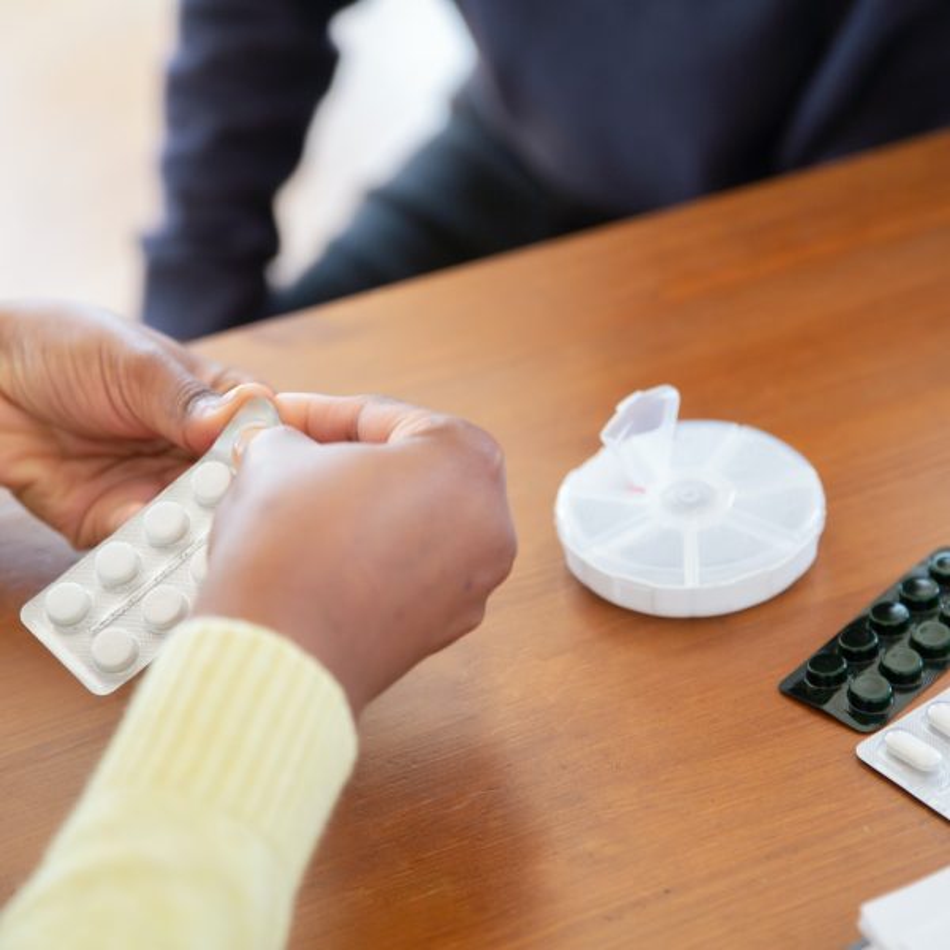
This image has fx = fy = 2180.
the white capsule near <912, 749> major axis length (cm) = 2
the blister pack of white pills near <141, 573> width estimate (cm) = 4
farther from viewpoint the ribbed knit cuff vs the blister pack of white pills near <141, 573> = blister pack of white pills
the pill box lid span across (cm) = 9
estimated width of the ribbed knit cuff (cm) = 6
